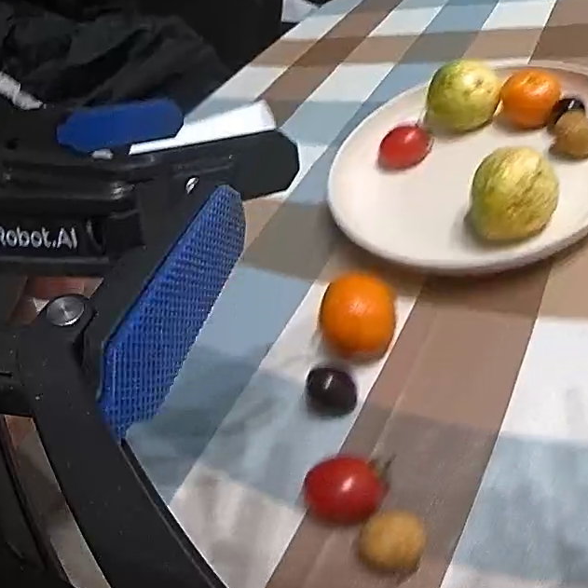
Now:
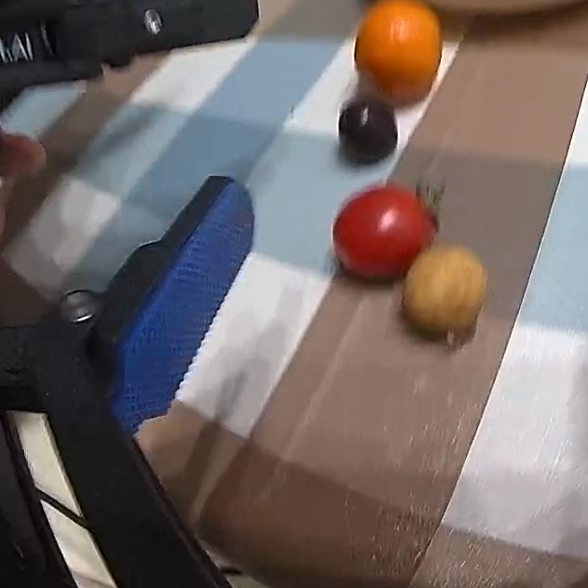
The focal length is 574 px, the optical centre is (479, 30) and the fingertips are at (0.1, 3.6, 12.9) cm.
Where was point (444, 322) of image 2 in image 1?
[391, 567]
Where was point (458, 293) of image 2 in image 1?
[402, 549]
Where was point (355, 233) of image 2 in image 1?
[321, 490]
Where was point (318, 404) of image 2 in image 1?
out of view
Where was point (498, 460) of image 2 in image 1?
out of view
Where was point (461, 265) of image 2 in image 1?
[404, 529]
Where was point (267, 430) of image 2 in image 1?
out of view
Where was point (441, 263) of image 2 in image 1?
[388, 526]
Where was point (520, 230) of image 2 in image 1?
[457, 491]
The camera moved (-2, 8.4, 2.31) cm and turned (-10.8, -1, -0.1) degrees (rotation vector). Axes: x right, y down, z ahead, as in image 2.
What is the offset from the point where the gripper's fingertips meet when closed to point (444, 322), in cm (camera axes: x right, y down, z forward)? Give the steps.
In image 1: (391, 567)
Lens distortion: too large to triangulate
Depth by eye ~ 15.4 cm
Right of the camera ~ -1.1 cm
Down from the camera ~ 8.7 cm
From the fingertips = (right, down, depth) - fingertips = (-1.1, 8.7, 15.4) - (0.1, 3.6, 12.9) = (-1.2, 5.1, 2.5) cm
Between the fingers? no
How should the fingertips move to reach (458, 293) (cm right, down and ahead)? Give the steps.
In image 1: (402, 549)
Lens distortion: too large to triangulate
Depth by eye ~ 15.5 cm
Right of the camera ~ -0.6 cm
Down from the camera ~ 7.7 cm
From the fingertips = (right, down, depth) - fingertips = (-0.6, 7.7, 15.5) - (0.1, 3.6, 12.9) = (-0.7, 4.1, 2.6) cm
Between the fingers? no
